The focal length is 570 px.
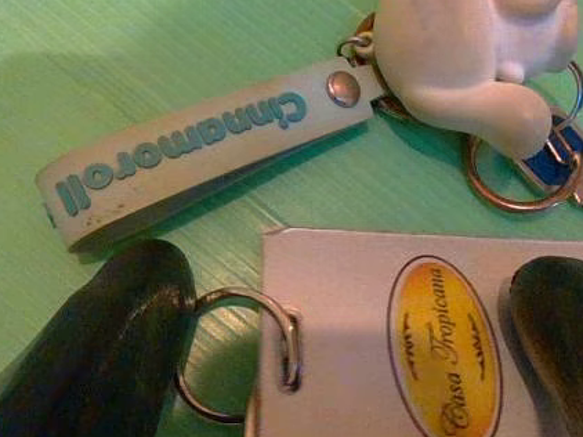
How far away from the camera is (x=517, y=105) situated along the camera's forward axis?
0.327ft

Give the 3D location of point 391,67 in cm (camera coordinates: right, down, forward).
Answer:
(1.9, -2.9, 10.7)

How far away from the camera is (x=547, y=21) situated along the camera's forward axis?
9.8cm

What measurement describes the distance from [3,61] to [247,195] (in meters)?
0.053

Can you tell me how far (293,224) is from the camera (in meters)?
0.110

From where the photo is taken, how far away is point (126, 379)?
2.87 inches

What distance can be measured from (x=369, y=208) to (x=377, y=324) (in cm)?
2.6

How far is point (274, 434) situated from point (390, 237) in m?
0.042

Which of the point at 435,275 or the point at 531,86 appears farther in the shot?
the point at 531,86

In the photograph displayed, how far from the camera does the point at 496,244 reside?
0.110 meters

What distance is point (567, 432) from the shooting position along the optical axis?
9.4 cm

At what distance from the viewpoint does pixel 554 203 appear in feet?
0.378

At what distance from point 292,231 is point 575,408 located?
5.4 cm

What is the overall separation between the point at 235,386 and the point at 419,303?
36 millimetres

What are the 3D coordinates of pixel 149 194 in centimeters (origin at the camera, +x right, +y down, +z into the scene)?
(-2.4, -0.4, 9.7)

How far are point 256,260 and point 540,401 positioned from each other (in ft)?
0.187

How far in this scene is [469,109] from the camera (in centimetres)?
10.3

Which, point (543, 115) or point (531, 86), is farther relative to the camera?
point (531, 86)

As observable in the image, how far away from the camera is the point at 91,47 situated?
0.114 meters

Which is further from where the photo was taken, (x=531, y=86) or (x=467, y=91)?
(x=531, y=86)

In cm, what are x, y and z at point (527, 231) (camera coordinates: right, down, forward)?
(5.0, 0.3, 11.6)
